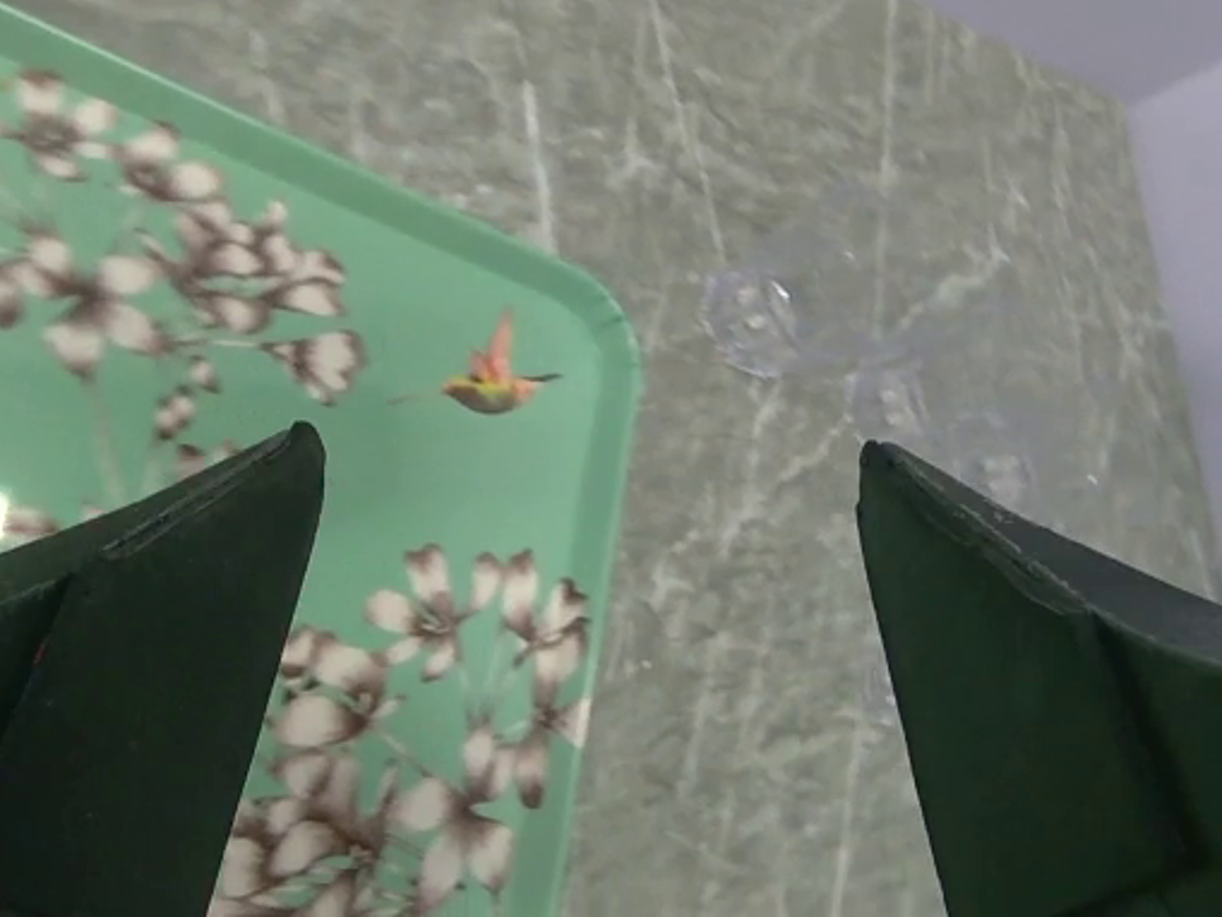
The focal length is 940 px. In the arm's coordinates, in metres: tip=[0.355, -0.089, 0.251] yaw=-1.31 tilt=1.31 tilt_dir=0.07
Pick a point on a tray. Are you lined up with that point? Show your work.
Tray: pixel (123, 279)
Going straight down, the gripper lands at: (223, 588)
Gap right in the image ≈ -0.052 m
Gap up in the image ≈ 0.104 m
Image right, in the arm's axes = (cos(yaw), sin(yaw)) = (cos(-1.31), sin(-1.31)) = (0.258, -0.966)
Image up, in the arm's axes = (-sin(yaw), cos(yaw)) = (0.966, 0.258)
Move = gap right × image right + gap up × image up = -0.052 × (0.258, -0.966) + 0.104 × (0.966, 0.258) = (0.087, 0.077) m
Goal = tip + move = (0.355, -0.089) + (0.087, 0.077) = (0.442, -0.012) m
Length of the move = √(0.087² + 0.077²) = 0.116 m
Lined up (within 0.02 m)? 0.116 ≥ 0.02, so no
